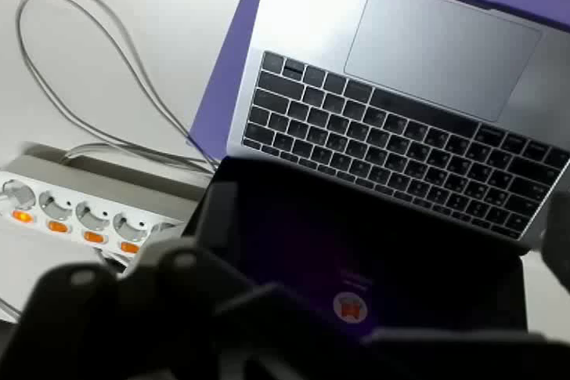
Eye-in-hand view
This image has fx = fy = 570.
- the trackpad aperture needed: 0.082 m
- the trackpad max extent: 0.136 m
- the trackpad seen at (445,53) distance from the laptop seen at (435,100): 0.042 m
